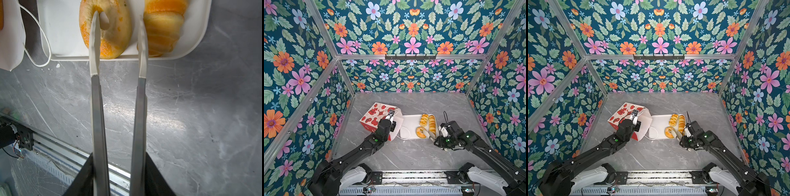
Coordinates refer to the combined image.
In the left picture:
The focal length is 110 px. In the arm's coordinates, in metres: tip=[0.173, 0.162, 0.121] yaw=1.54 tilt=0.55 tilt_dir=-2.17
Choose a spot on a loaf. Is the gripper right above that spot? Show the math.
Loaf: pixel (163, 27)
Going straight down, the gripper lands at: (117, 157)
Gap right in the picture ≈ 0.022 m
Gap up in the picture ≈ 0.116 m
Picture right, in the arm's axes = (cos(yaw), sin(yaw)) = (cos(1.54), sin(1.54)) = (0.031, 1.000)
Picture up, in the arm's axes = (-sin(yaw), cos(yaw)) = (-1.000, 0.031)
Move = gap right * picture right + gap up * picture up = 0.022 * (0.031, 1.000) + 0.116 * (-1.000, 0.031) = (-0.115, 0.026) m
Target = tip + move = (0.173, 0.162) + (-0.115, 0.026) = (0.058, 0.188) m
Length of the move = sqrt((-0.115)^2 + 0.026^2) = 0.118 m
Lined up (within 0.02 m)? 0.118 >= 0.02, so no
